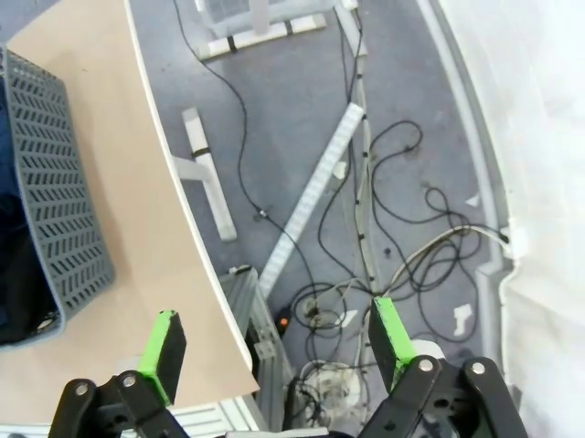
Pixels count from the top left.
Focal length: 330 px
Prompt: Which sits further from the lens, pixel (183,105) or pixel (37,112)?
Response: pixel (183,105)

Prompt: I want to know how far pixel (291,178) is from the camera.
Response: 47.8 in

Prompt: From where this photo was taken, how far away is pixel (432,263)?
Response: 49.7 in

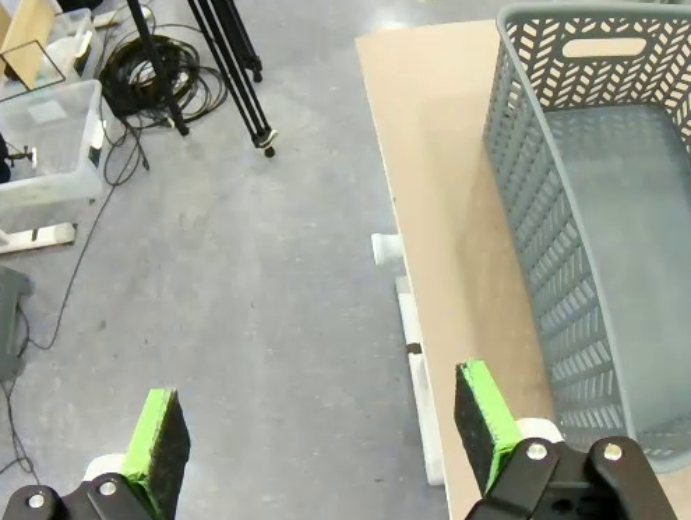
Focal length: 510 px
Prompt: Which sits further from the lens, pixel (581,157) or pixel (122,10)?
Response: pixel (122,10)

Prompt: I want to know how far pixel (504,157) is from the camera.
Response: 14.3 in

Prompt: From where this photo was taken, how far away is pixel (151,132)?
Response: 60.0 in

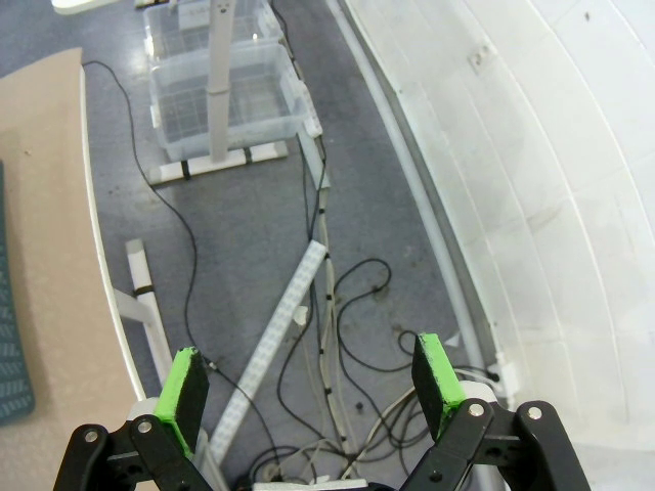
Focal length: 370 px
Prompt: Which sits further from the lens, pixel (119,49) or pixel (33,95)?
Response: pixel (119,49)

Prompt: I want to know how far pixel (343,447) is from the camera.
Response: 44.5 in

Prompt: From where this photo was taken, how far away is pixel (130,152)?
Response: 47.2 in

